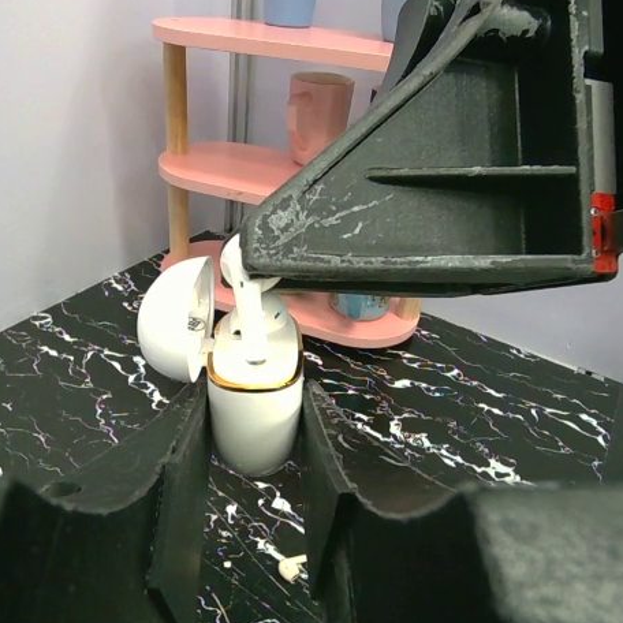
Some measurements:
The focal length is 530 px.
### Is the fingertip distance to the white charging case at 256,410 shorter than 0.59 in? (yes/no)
No

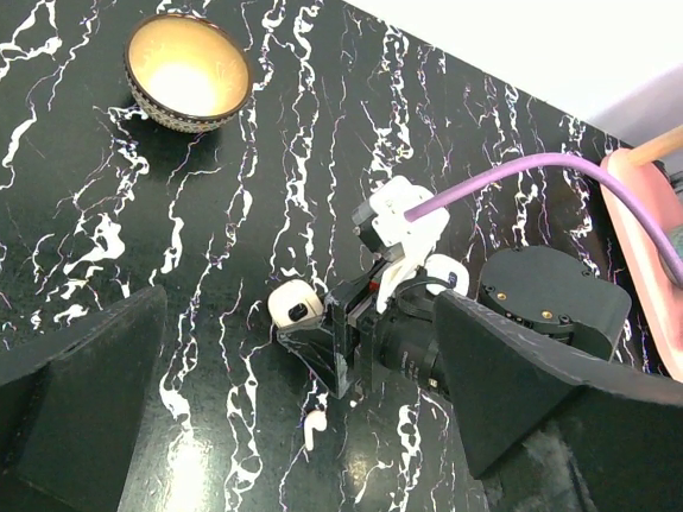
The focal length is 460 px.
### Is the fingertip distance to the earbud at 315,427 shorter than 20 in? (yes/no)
Yes

